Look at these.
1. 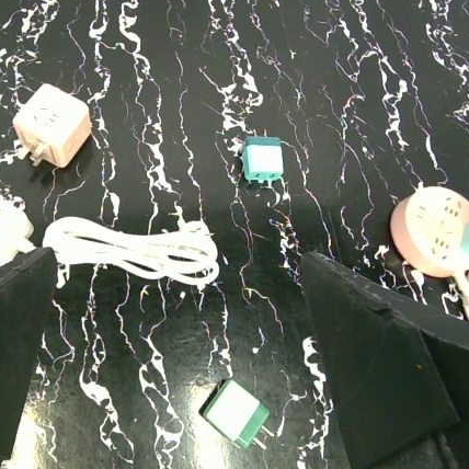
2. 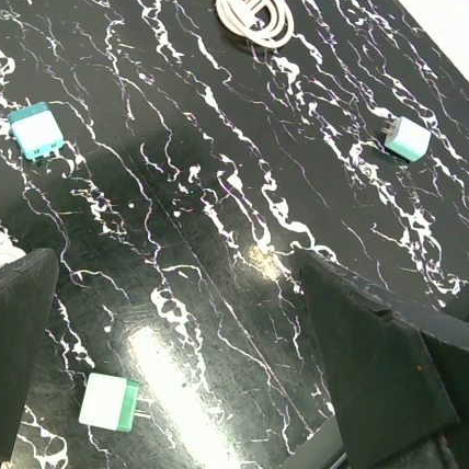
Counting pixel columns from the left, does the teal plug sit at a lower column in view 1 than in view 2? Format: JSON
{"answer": "yes"}

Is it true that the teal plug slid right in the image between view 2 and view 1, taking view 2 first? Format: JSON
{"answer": "no"}

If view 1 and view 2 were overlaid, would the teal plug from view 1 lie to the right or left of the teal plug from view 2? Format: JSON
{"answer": "left"}

